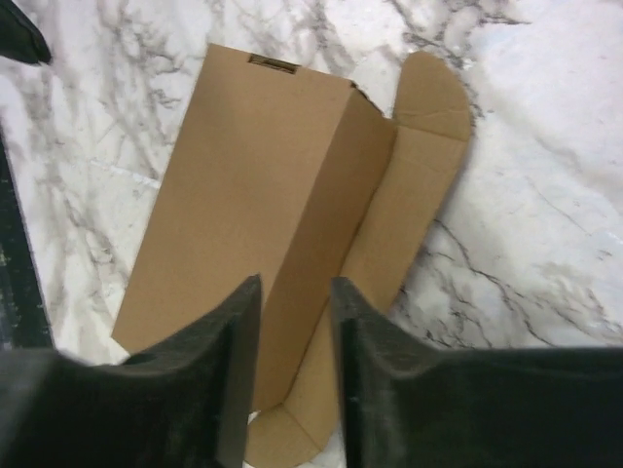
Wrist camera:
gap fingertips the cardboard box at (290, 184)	2 inches
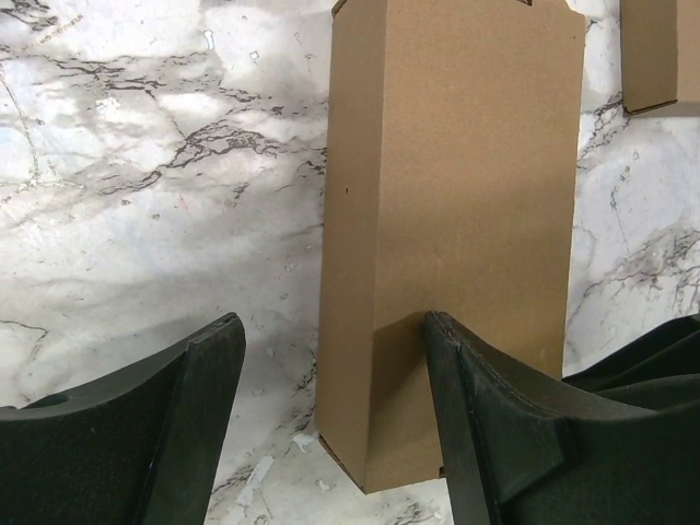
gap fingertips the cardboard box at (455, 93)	4 inches
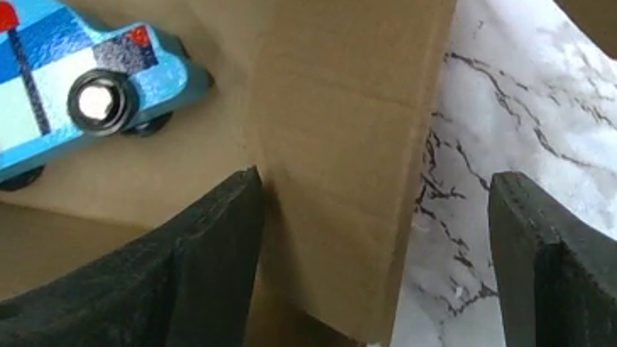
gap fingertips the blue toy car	3 inches
